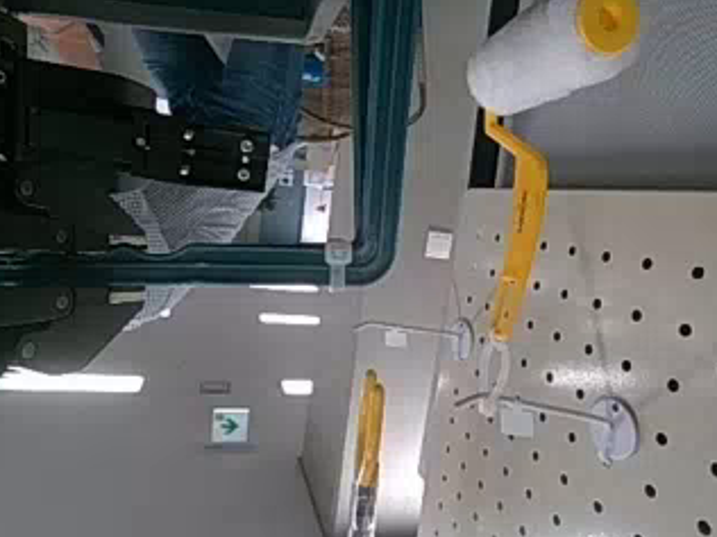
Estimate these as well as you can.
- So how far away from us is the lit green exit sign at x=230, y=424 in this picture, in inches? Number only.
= 130.0
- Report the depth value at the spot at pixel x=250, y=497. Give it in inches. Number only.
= 113.2
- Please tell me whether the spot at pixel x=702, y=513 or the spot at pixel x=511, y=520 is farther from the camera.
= spot at pixel x=511, y=520
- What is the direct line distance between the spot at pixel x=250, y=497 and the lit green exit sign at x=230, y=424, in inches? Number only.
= 22.4
